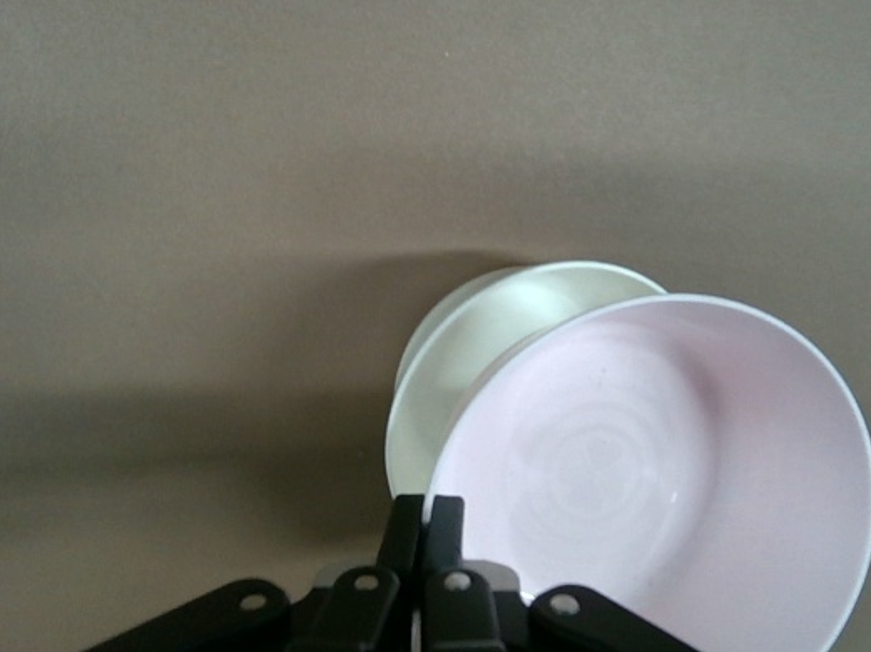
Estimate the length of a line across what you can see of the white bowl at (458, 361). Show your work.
Actual size ≈ 9.3 cm
Opposite edges: (386, 435), (594, 262)
Apparent size = √((594 - 386)² + (435 - 262)²) = 271 px
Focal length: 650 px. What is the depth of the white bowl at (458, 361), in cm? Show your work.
Depth = focal length × actual size / apparent size = 650 × 9.3 / 271 = 22.3 cm
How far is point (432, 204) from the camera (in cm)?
22.3
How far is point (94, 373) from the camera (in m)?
0.207
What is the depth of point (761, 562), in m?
0.181
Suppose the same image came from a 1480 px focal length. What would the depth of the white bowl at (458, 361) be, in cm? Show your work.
Depth = focal length × actual size / apparent size = 1480 × 9.3 / 271 = 50.8 cm
